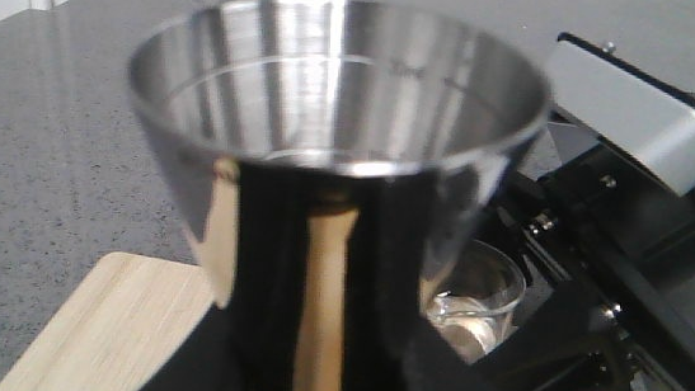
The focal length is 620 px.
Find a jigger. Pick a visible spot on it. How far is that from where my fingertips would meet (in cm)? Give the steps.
Where the fingertips would meet: pixel (312, 312), depth ≈ 11.6 cm
Jigger: pixel (334, 137), depth ≈ 10.4 cm
Forward = object depth − fingertip depth = 10.4 − 11.6 = -1.2 cm
Right of the fingertips ≈ 0.4 cm
Down from the fingertips ≈ -3.2 cm
Total distance = √(forward² + right² + down²) = √((-1.2)² + 0.4² + (-3.2)²) = 3.4 cm
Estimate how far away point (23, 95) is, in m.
0.576
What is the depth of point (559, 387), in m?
0.250
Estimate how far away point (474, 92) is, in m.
0.092
